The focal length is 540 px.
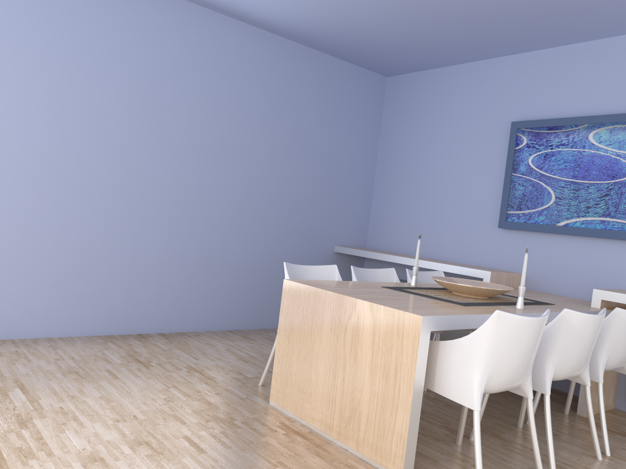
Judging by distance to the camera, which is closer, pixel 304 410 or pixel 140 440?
pixel 140 440

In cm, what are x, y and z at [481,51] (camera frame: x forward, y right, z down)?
(469, 146, -159)

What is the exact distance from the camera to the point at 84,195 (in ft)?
13.1

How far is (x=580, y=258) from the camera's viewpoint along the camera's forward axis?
162 inches

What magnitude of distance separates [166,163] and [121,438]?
2.46 m

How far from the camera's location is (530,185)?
4.39 meters

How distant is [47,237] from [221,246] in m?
1.41

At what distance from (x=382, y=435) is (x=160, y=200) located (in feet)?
8.97

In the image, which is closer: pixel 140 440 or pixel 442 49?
pixel 140 440

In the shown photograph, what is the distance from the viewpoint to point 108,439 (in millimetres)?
2383

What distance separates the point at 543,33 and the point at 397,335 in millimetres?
2991

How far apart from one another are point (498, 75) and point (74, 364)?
13.4 ft

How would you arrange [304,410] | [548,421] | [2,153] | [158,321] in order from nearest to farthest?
1. [548,421]
2. [304,410]
3. [2,153]
4. [158,321]

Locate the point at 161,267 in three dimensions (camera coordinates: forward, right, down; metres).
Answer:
(4.41, -1.24, 0.27)

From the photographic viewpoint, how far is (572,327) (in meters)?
2.62

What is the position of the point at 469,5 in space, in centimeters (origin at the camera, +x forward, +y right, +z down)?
(380, 110, -161)

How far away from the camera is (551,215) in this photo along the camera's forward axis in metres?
4.23

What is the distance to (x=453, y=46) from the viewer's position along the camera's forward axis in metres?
4.64

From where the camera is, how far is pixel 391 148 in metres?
5.69

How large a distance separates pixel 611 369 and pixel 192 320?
314cm

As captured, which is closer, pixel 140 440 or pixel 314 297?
pixel 140 440

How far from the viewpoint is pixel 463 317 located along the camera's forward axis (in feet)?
8.14

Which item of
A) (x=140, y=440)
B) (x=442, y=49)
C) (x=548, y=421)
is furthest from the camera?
(x=442, y=49)
